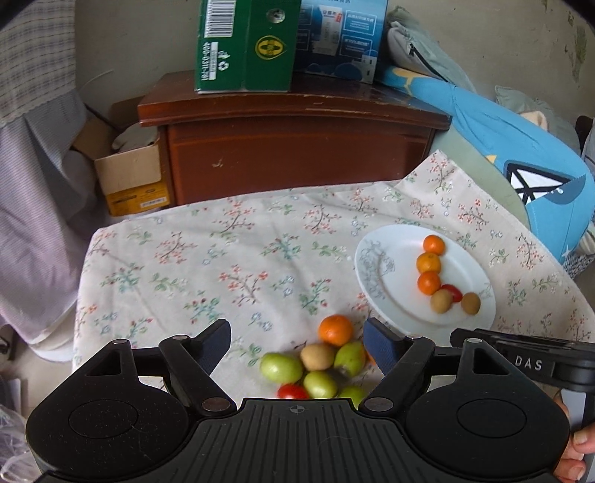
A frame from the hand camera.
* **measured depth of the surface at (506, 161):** 321 millimeters
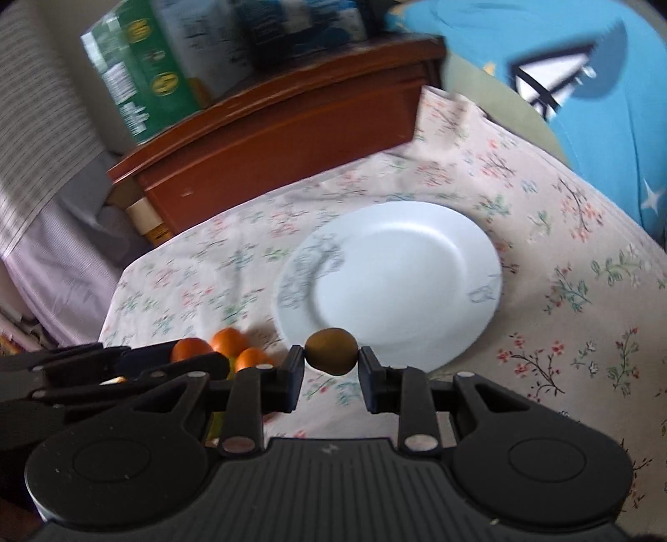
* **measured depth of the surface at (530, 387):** 173 millimeters
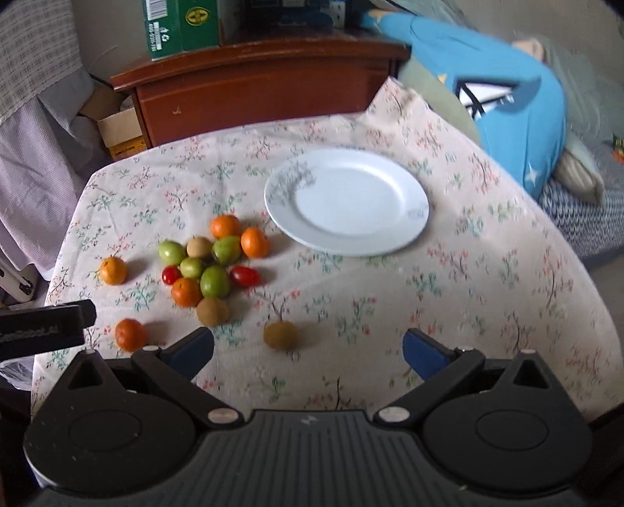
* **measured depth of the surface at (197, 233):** 326 millimeters
